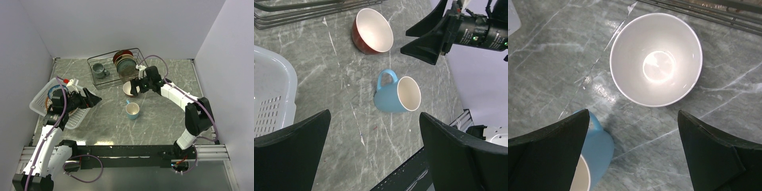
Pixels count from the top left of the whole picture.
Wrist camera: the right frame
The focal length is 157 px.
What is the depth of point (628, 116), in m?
0.272
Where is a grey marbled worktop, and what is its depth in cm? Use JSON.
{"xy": [544, 60], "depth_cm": 30.4}
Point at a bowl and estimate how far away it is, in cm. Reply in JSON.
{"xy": [655, 60], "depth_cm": 24.3}
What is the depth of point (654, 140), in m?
0.264
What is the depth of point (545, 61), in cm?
30.4
